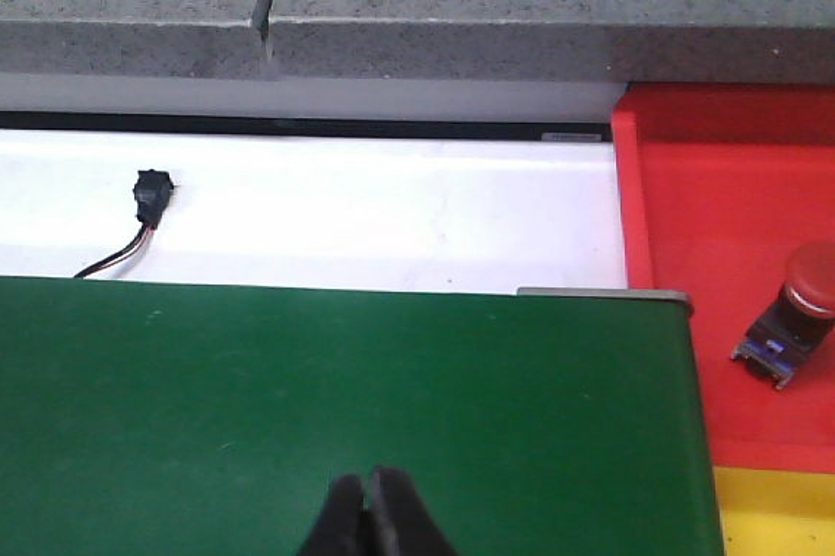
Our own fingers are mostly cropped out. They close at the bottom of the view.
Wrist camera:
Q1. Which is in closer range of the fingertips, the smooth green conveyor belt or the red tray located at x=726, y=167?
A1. That's the smooth green conveyor belt.

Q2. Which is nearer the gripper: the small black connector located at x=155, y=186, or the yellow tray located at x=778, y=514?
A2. That's the yellow tray.

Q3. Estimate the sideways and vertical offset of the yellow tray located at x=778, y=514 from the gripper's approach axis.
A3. You'd move 18.8 cm right and 12.5 cm down.

